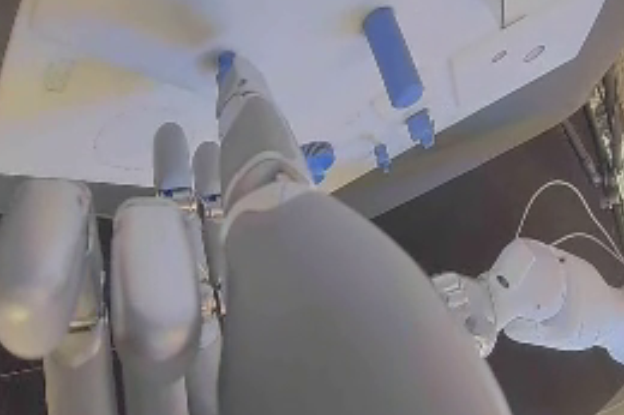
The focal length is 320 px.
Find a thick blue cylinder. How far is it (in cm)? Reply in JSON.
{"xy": [397, 68], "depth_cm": 13.2}
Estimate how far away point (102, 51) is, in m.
0.115
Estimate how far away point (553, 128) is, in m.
0.639
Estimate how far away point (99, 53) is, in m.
0.116
